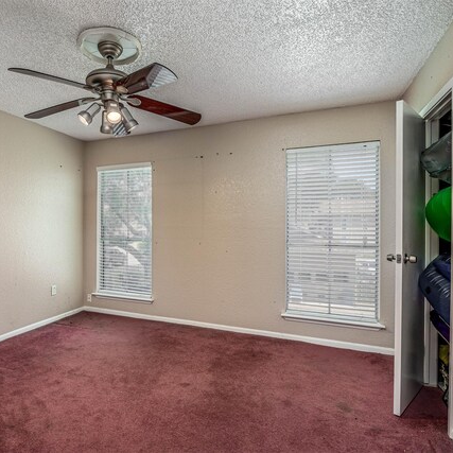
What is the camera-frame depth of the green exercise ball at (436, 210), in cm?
206.6
